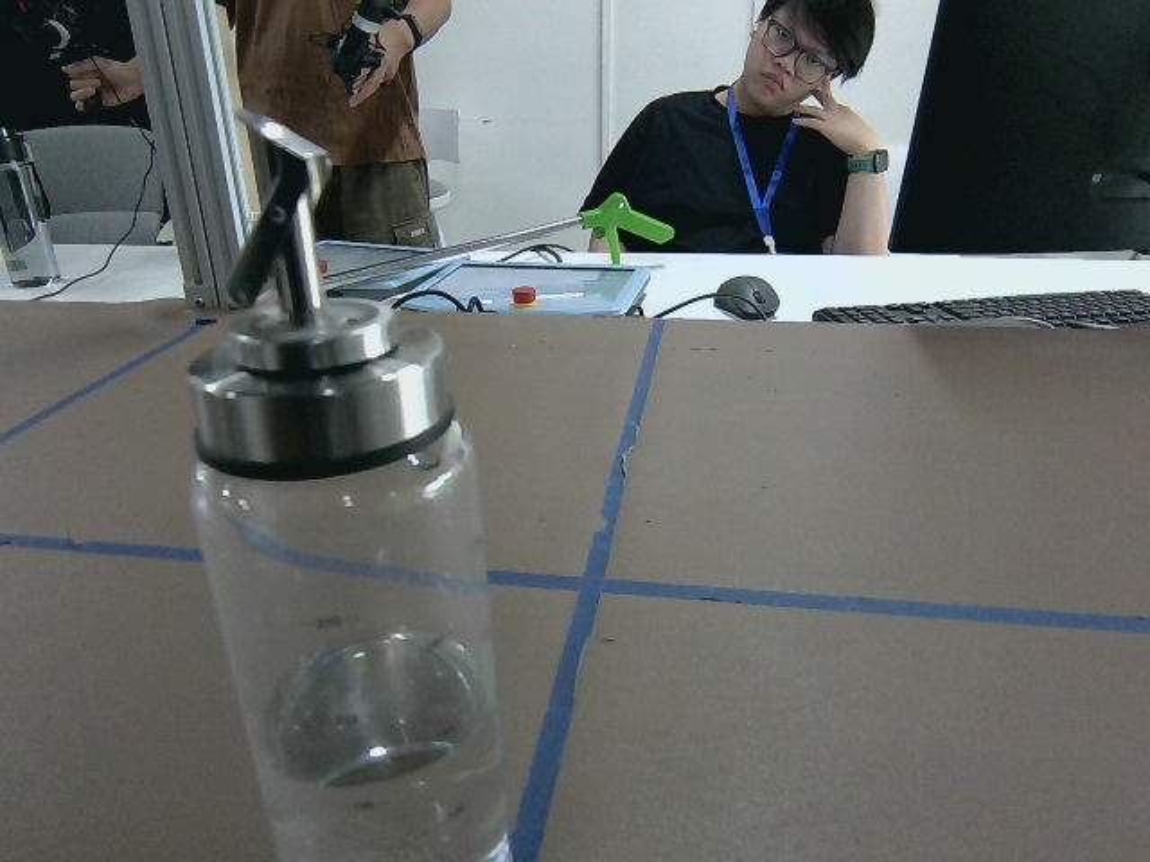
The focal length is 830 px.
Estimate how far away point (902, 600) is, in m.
0.362
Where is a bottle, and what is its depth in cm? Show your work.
Pixel: (336, 492)
Edge pixels: (192, 503), (475, 478)
Size in pixels = sqrt((475 - 192)**2 + (503 - 478)**2) = 284 px
Physical size ~ 5.8 cm
Depth = focal length * physical size / size in pixels = 830 * 5.8 / 284 = 17.0 cm
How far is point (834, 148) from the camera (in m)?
1.521
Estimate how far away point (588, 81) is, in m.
2.420
